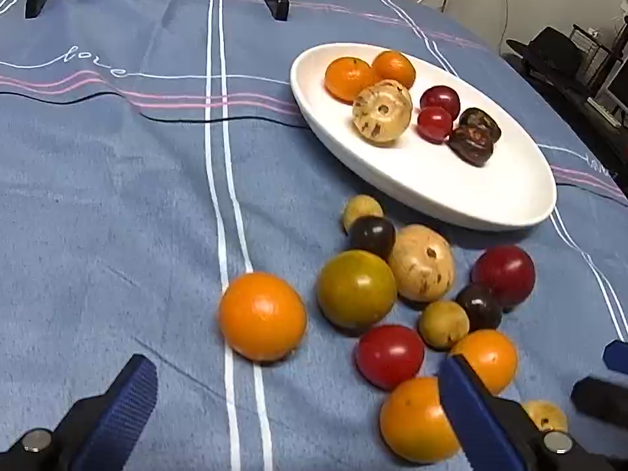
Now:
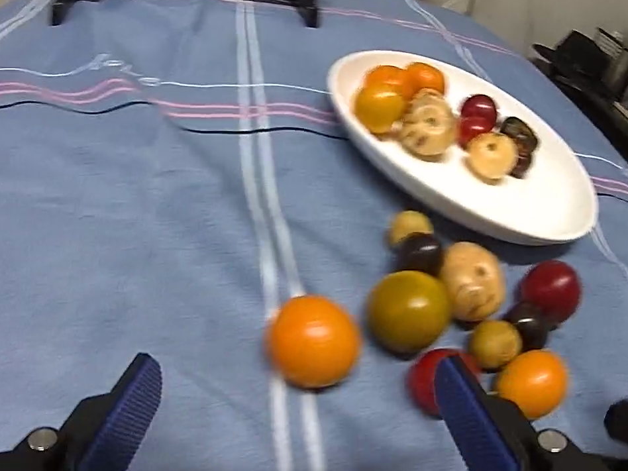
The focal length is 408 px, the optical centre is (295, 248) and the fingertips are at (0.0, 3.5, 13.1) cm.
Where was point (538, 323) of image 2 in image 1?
[488, 305]
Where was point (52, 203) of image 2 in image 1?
[22, 189]
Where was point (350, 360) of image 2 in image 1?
[297, 334]
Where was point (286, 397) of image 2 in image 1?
[235, 370]
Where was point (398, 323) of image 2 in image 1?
[345, 300]
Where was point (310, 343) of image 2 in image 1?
[258, 318]
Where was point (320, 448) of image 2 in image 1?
[269, 419]
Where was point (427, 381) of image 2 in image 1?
[375, 358]
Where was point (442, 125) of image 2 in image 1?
[392, 112]
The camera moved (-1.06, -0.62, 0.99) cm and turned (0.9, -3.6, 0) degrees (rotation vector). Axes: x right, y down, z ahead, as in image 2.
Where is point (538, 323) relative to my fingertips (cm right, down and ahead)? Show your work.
Match in image 1: (488, 305)
Lens distortion: too large to triangulate
Depth by eye ≈ 19.7 cm
Right of the camera ≈ 13.6 cm
Down from the camera ≈ 4.2 cm
Offset = (right, down, depth) − fingertips = (13.6, 4.2, 19.7) − (0.0, 3.5, 13.1) = (13.6, 0.7, 6.6) cm
Would the fingertips close on that exact spot? no
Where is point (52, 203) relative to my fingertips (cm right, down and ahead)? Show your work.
Match in image 1: (22, 189)
Lens distortion: too large to triangulate
Depth by eye ≈ 20.5 cm
Right of the camera ≈ -14.1 cm
Down from the camera ≈ -2.6 cm
Offset = (right, down, depth) − fingertips = (-14.1, -2.6, 20.5) − (0.0, 3.5, 13.1) = (-14.1, -6.1, 7.4) cm
Would the fingertips close on that exact spot? no
